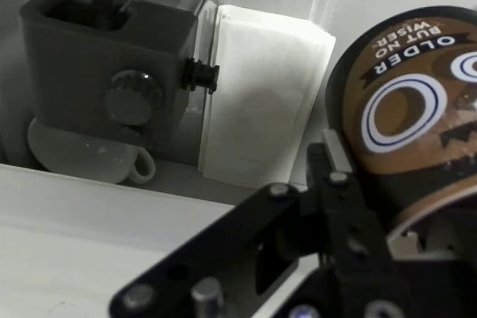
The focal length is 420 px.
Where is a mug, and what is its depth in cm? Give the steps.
Position in the image: (83, 156)
Endpoints: (27, 140), (153, 175)
Size in pixels = sqrt((153 - 27)^2 + (175 - 140)^2) = 131 px
Actual size ≈ 12.1 cm
Distance from the camera = focal length * actual size / size in pixels = 420 * 12.1 / 131 = 38.8 cm
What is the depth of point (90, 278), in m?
0.249
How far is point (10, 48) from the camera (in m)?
0.333
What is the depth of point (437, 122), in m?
0.121
